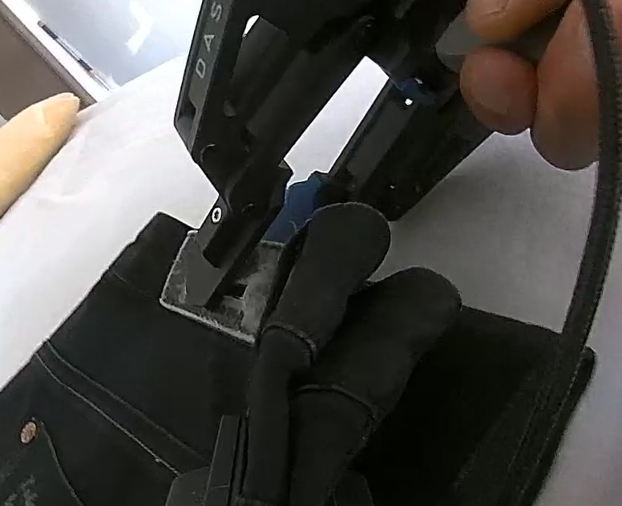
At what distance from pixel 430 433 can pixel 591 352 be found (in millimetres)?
60

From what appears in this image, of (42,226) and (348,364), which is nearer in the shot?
(348,364)

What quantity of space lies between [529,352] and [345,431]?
0.07 m

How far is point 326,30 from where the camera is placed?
0.12m

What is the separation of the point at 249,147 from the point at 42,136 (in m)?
0.92

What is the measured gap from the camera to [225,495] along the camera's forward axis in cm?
8.4

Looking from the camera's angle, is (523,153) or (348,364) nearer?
(348,364)

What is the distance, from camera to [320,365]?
108 mm

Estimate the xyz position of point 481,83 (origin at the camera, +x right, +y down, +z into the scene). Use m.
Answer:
(0.038, -0.038, 0.102)

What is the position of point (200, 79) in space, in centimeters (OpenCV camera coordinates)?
(-2.6, -4.2, 11.3)

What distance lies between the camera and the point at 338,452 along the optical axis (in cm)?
9.3

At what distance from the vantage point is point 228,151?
130 mm

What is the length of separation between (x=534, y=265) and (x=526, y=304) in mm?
18

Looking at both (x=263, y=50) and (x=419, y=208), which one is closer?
(x=263, y=50)

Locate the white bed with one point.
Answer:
(26,234)

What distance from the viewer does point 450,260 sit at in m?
0.20

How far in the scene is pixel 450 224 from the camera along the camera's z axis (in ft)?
0.69

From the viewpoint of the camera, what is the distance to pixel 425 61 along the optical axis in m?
0.13

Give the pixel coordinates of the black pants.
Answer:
[90, 427]
